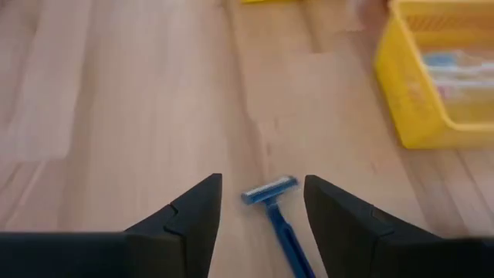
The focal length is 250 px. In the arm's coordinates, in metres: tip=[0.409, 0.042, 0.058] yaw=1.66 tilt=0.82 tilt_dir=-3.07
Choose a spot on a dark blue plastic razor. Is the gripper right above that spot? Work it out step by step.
Dark blue plastic razor: at (276, 205)
Going straight down, the gripper lands at: (256, 212)
Offset right in the picture ≈ 0.013 m
Offset up in the picture ≈ 0.004 m
Picture right, in the arm's axes = (cos(yaw), sin(yaw)) = (cos(1.66), sin(1.66)) = (-0.089, 0.996)
Picture up, in the arm's axes = (-sin(yaw), cos(yaw)) = (-0.996, -0.089)
Move = offset right × picture right + offset up × picture up = 0.013 × (-0.089, 0.996) + 0.004 × (-0.996, -0.089) = (-0.005, 0.013) m
Target = tip + move = (0.409, 0.042) + (-0.005, 0.013) = (0.404, 0.055) m
Distance to move = √((-0.005)² + 0.013²) = 0.014 m
Lined up (within 0.02 m)? 0.014 < 0.02, so yes
